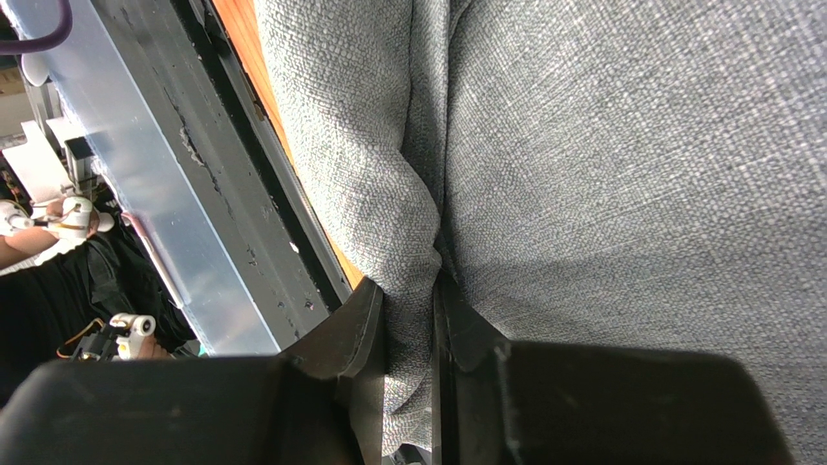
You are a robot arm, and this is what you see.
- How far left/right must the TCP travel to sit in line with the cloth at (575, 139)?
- Should be 4.0 cm to the right.
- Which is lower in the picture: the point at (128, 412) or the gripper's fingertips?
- In the picture, the point at (128, 412) appears lower than the gripper's fingertips.
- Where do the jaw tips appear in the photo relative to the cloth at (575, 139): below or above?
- The jaw tips appear below the cloth at (575, 139) in the photo.
